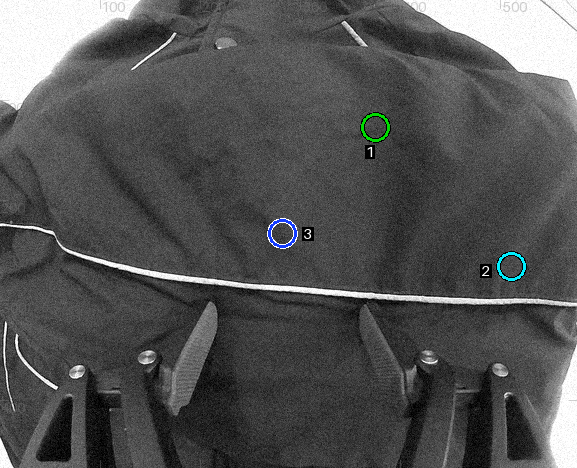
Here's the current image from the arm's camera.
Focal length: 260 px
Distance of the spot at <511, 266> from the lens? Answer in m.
0.096
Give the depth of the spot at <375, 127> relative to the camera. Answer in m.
0.119
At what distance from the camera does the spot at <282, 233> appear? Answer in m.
0.111
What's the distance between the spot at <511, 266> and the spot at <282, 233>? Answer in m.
0.119
